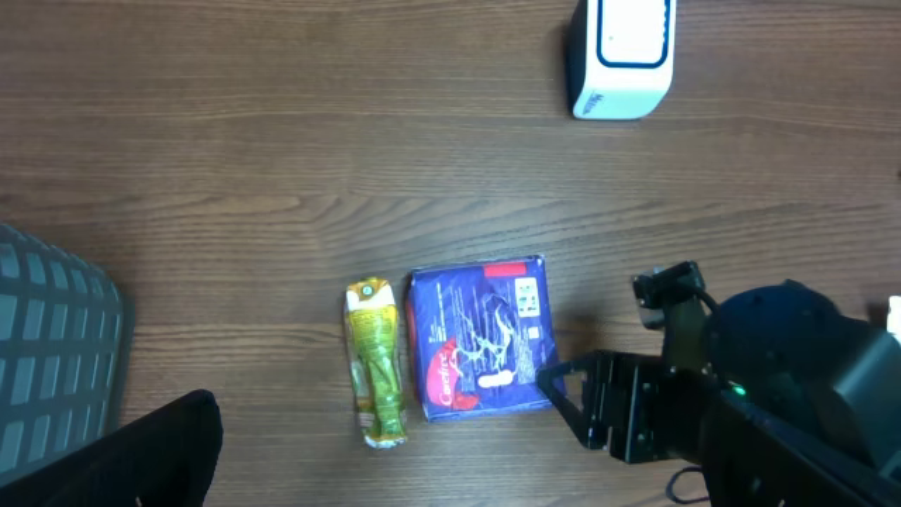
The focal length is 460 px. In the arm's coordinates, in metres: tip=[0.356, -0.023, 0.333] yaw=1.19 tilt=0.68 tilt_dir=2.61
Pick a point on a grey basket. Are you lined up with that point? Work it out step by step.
Grey basket: pixel (66, 311)
Going straight down, the gripper lands at: (408, 367)
Error right in the picture ≈ -0.238 m
Error up in the picture ≈ 0.037 m
Picture right, in the arm's axes = (cos(yaw), sin(yaw)) = (cos(1.19), sin(1.19)) = (0.372, 0.928)
Picture up, in the arm's axes = (-sin(yaw), cos(yaw)) = (-0.928, 0.372)
Move = error right × picture right + error up × picture up = -0.238 × (0.372, 0.928) + 0.037 × (-0.928, 0.372) = (-0.123, -0.207) m
Target = tip + move = (0.356, -0.023) + (-0.123, -0.207) = (0.233, -0.230) m
Length of the move = √((-0.123)² + (-0.207)²) = 0.241 m
Lined up (within 0.02 m)? 0.241 ≥ 0.02, so no
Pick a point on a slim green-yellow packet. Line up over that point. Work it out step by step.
Slim green-yellow packet: pixel (370, 309)
Going straight down, the gripper lands at: (408, 367)
Error right in the picture ≈ -0.033 m
Error up in the picture ≈ 0.048 m
Picture right, in the arm's axes = (cos(yaw), sin(yaw)) = (cos(1.19), sin(1.19)) = (0.372, 0.928)
Picture up, in the arm's axes = (-sin(yaw), cos(yaw)) = (-0.928, 0.372)
Move = error right × picture right + error up × picture up = -0.033 × (0.372, 0.928) + 0.048 × (-0.928, 0.372) = (-0.057, -0.013) m
Target = tip + move = (0.356, -0.023) + (-0.057, -0.013) = (0.299, -0.036) m
Length of the move = √((-0.057)² + (-0.013)²) = 0.058 m
Lined up before moving (within 0.02 m)? 0.058 ≥ 0.02, so no
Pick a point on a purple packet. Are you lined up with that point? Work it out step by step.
Purple packet: pixel (483, 347)
Going straight down, the gripper lands at: (408, 367)
Error right in the picture ≈ 0.060 m
Error up in the picture ≈ 0.019 m
Picture right, in the arm's axes = (cos(yaw), sin(yaw)) = (cos(1.19), sin(1.19)) = (0.372, 0.928)
Picture up, in the arm's axes = (-sin(yaw), cos(yaw)) = (-0.928, 0.372)
Move = error right × picture right + error up × picture up = 0.060 × (0.372, 0.928) + 0.019 × (-0.928, 0.372) = (0.005, 0.063) m
Target = tip + move = (0.356, -0.023) + (0.005, 0.063) = (0.361, 0.040) m
Length of the move = √(0.005² + 0.063²) = 0.063 m
Lined up (within 0.02 m)? 0.063 ≥ 0.02, so no
